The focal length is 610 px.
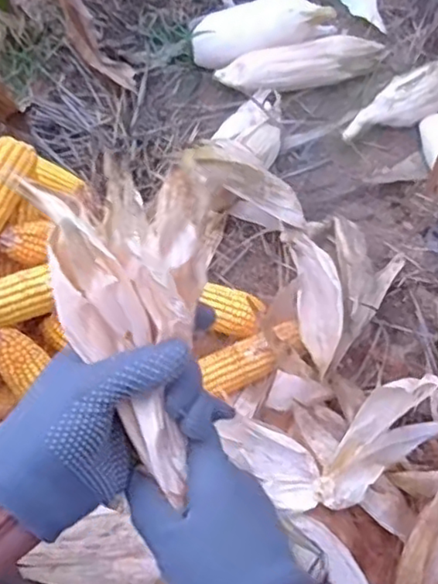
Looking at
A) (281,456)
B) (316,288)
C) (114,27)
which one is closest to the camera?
(281,456)

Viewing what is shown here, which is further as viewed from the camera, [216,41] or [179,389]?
[216,41]

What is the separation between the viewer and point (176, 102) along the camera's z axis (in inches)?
40.47

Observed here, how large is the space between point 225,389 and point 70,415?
0.503 metres

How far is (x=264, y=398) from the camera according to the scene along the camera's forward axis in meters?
0.772

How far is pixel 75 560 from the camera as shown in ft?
2.274

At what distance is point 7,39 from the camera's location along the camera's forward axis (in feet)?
3.345

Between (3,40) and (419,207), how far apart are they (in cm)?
71.9

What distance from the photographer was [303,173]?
947mm

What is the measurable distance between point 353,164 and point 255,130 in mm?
163

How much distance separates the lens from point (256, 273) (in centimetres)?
87.6

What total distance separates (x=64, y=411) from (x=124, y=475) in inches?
2.61

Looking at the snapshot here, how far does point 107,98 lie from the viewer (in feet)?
3.262

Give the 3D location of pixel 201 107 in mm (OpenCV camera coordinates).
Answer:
(-28, -303, 1014)

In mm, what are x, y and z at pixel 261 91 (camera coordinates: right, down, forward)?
(66, -311, 958)

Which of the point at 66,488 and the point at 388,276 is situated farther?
the point at 388,276

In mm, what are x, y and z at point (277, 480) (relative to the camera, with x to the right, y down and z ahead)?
(68, 220, 712)

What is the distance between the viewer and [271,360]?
790 millimetres

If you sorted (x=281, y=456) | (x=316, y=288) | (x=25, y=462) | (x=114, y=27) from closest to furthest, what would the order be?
(x=25, y=462)
(x=281, y=456)
(x=316, y=288)
(x=114, y=27)

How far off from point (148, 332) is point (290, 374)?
47.1cm

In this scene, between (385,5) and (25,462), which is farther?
(385,5)

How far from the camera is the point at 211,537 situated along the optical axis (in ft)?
1.016

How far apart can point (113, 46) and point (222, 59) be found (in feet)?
0.580
